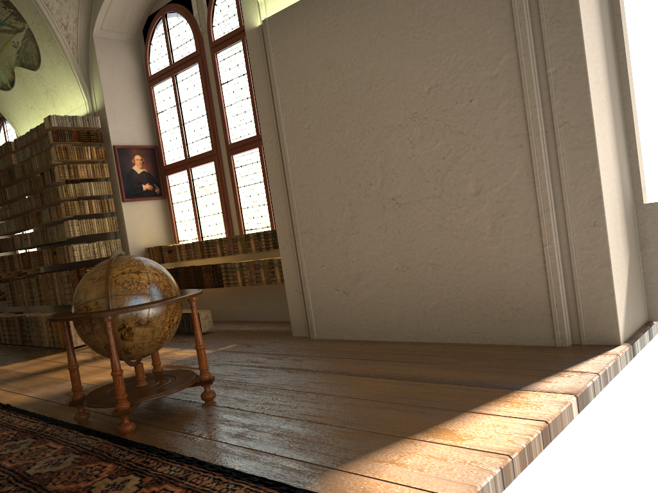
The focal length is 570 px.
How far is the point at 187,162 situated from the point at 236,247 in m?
2.37

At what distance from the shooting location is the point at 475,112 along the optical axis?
5.33m

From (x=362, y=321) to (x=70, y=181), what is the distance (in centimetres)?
641

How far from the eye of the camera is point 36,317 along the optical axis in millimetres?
9906

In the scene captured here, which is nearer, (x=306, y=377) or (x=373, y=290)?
(x=306, y=377)

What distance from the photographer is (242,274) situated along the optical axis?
8.49 m

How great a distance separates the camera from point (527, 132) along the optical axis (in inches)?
198

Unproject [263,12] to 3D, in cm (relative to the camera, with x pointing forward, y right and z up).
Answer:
(693, -79, 299)

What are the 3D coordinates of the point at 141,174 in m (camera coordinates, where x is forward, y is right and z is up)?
(10.33, -3.40, 1.52)

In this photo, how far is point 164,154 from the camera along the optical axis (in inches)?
413

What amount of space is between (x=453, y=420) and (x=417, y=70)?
3514 millimetres

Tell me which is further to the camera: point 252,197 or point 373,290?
point 252,197

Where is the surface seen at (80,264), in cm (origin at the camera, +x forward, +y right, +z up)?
(1122, -489, -14)

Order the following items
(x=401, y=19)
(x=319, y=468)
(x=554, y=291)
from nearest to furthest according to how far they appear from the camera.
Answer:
(x=319, y=468) → (x=554, y=291) → (x=401, y=19)

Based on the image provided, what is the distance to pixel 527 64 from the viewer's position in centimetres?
494

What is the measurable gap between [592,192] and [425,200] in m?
1.60

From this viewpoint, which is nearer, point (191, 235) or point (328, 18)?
point (328, 18)

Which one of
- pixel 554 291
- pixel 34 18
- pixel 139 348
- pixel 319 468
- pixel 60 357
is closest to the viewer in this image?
pixel 319 468

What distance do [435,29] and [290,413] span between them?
3.80 meters

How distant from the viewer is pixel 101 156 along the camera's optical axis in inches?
386

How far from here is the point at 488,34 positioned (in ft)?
16.9

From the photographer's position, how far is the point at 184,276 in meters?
9.48

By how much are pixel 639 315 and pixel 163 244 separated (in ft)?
26.2
